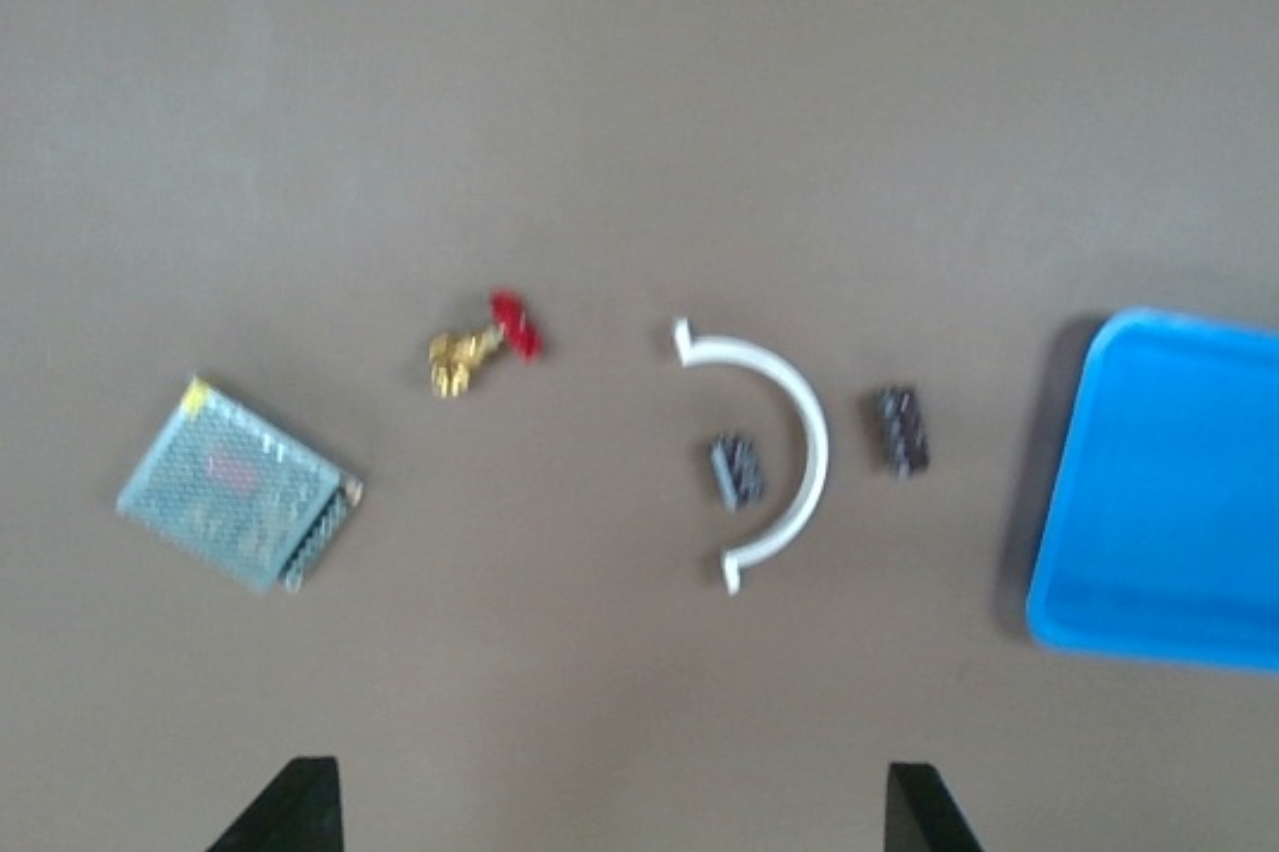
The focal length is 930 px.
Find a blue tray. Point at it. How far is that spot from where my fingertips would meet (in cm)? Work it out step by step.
Where the fingertips would meet: pixel (612, 813), depth ~ 16.4 cm
Blue tray: pixel (1239, 519), depth ~ 75.2 cm
Ahead = object depth - fingertip depth = 75.2 - 16.4 = 58.8 cm
Right of the fingertips ~ 47.6 cm
Down from the fingertips ~ -1.7 cm
Straight-line distance = sqrt(ahead**2 + right**2 + down**2) = sqrt(58.8**2 + 47.6**2 + (-1.7)**2) = 75.7 cm
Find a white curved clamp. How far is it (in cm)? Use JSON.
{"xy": [697, 352], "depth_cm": 64.3}
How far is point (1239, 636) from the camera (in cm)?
76.2
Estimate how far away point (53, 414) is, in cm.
61.6
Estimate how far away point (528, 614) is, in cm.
68.8
